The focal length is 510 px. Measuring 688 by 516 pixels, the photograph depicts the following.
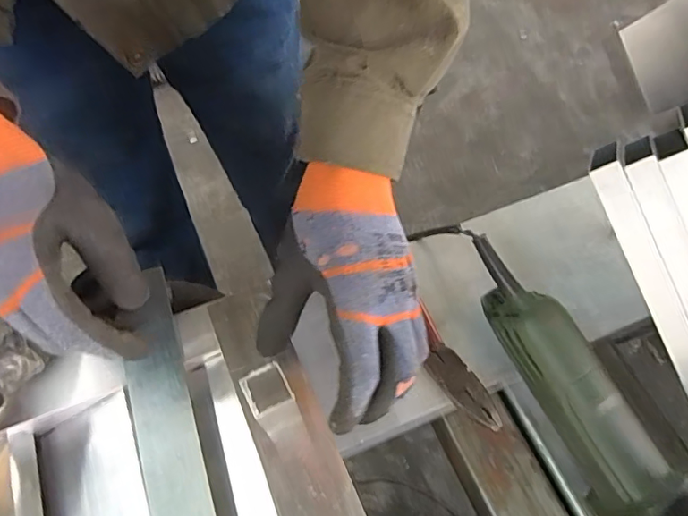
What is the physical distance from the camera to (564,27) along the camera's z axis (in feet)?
5.451

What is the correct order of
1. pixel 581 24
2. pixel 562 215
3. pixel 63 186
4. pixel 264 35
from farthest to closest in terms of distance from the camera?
pixel 581 24
pixel 264 35
pixel 562 215
pixel 63 186

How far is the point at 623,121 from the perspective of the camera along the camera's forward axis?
139.3cm

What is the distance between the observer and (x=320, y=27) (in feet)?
1.042

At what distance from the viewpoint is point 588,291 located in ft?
1.491

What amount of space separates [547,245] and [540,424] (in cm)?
16.6

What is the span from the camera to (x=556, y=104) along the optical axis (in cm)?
147.8

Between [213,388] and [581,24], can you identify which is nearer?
[213,388]

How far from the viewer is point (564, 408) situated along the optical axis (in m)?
0.373

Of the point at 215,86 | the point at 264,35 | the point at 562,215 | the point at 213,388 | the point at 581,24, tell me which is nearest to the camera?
the point at 213,388

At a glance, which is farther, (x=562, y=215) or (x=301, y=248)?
(x=562, y=215)

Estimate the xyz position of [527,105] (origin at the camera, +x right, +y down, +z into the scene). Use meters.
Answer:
(0.528, -0.438, 1.484)

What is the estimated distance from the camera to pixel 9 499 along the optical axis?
32.6cm

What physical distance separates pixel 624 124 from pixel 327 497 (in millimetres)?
1418

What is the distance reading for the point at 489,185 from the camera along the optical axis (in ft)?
4.321

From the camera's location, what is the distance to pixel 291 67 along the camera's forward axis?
578mm

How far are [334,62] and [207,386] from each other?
9.43 inches

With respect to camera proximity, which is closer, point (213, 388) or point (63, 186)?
point (63, 186)

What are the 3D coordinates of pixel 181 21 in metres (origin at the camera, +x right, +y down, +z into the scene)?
(-0.152, -0.219, 0.485)

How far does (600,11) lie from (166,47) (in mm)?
1647

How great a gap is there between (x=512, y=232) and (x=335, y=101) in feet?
0.831

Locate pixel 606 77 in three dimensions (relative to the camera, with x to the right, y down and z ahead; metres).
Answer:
(0.759, -0.521, 1.497)

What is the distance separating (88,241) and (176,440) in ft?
0.475
